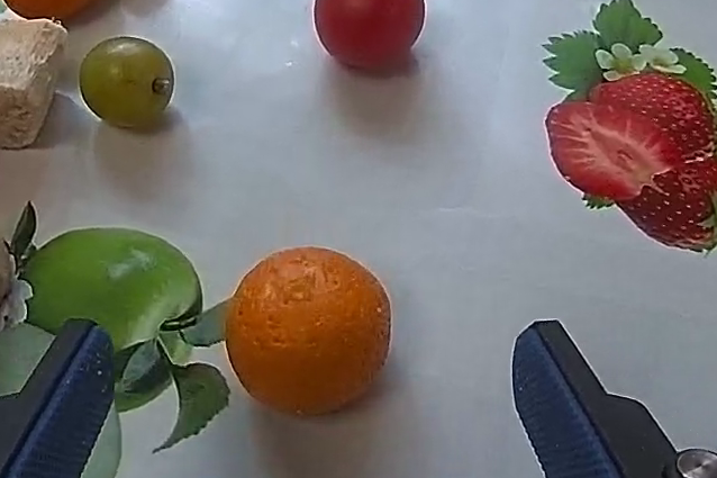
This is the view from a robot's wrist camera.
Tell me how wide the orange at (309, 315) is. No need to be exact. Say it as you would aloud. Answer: thirty-two millimetres
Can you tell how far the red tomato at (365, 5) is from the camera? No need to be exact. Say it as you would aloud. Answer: one hundred eighty-seven millimetres
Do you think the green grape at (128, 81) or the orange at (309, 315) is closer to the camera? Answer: the orange
